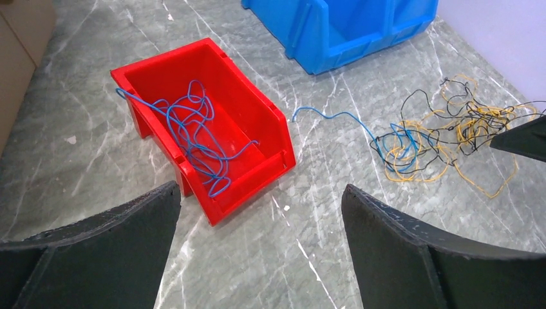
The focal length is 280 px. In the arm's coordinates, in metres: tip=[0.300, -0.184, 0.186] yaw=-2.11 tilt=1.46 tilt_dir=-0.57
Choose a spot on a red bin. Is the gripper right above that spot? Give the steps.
Red bin: pixel (273, 125)
Spot straight below the gripper: (229, 259)
Offset right in the picture ≈ 0.029 m
Offset up in the picture ≈ 0.128 m
Picture right, in the arm's axes = (cos(yaw), sin(yaw)) = (cos(-2.11), sin(-2.11)) = (-0.513, -0.858)
Picture up, in the arm's axes = (-sin(yaw), cos(yaw)) = (0.858, -0.513)
Move = offset right × picture right + offset up × picture up = 0.029 × (-0.513, -0.858) + 0.128 × (0.858, -0.513) = (0.095, -0.091) m
Target = tip + move = (0.300, -0.184) + (0.095, -0.091) = (0.395, -0.275) m
Distance to move = √(0.095² + (-0.091)²) = 0.132 m
Lined up (within 0.02 m)? 0.132 ≥ 0.02, so no
